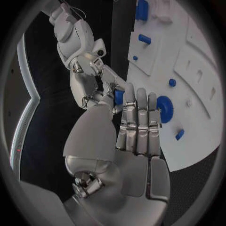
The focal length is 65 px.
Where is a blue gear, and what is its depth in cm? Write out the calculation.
Pixel: (164, 109)
Edge pixels: (161, 95), (169, 120)
Size in pixels = sqrt((169 - 161)^2 + (120 - 95)^2) = 26 px
True size ≈ 5.5 cm
Distance = focal length * true size / size in pixels = 65 * 5.5 / 26 = 13.8 cm
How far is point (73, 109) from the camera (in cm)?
97.7
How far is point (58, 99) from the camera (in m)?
1.147
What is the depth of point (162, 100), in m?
0.135
